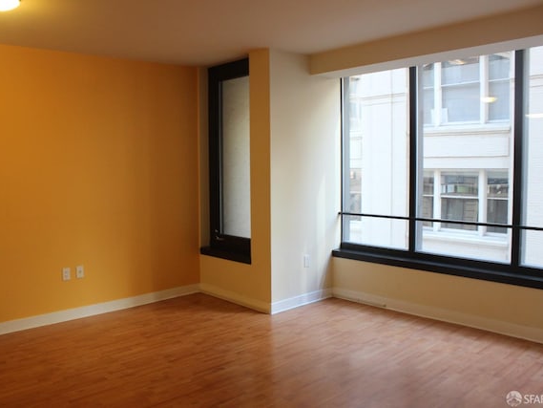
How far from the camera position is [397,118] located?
508cm

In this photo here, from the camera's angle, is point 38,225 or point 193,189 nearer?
point 38,225

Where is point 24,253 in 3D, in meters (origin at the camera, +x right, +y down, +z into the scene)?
(-2.12, 0.43, 4.39)

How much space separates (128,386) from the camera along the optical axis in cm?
325

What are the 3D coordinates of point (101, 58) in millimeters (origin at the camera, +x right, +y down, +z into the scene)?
(-1581, -1350, 4766)

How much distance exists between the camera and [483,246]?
14.9ft

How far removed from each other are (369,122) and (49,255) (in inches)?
132

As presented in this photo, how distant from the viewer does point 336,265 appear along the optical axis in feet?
17.6

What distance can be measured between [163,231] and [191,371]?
6.92 feet

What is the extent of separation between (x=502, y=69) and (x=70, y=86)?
12.3 ft

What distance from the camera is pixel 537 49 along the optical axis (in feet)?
13.5

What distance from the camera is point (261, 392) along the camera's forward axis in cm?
314

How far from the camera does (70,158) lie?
4627 mm

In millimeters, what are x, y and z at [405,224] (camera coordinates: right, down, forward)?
(1301, 195, 5024)

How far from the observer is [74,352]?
3855 millimetres

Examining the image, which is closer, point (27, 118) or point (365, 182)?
point (27, 118)

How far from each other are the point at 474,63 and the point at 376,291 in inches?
89.9

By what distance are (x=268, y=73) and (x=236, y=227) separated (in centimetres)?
164

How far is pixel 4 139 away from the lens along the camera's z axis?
4.24 meters

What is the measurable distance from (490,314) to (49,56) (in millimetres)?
4347

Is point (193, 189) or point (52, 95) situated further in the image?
point (193, 189)
